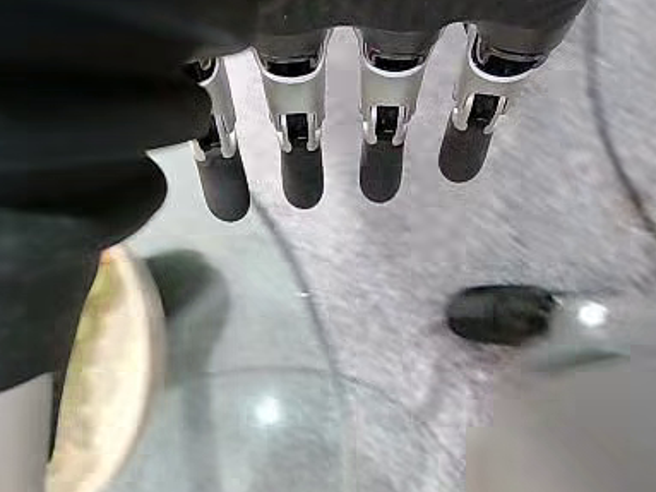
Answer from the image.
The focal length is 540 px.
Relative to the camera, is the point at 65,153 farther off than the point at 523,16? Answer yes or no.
No
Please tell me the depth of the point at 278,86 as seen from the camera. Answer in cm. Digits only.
13.9
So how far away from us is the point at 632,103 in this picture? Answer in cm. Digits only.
62.1
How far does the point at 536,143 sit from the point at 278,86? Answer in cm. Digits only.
56.5
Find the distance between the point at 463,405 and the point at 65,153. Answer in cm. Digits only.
64.0
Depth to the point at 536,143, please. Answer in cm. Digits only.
64.0
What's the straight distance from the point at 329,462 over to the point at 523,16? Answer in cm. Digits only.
65.3
